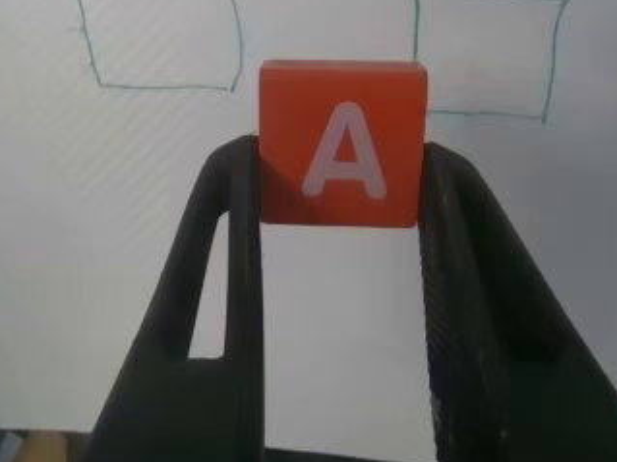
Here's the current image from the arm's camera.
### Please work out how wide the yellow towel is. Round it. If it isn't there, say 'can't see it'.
can't see it

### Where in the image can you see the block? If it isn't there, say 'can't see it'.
<343, 147>

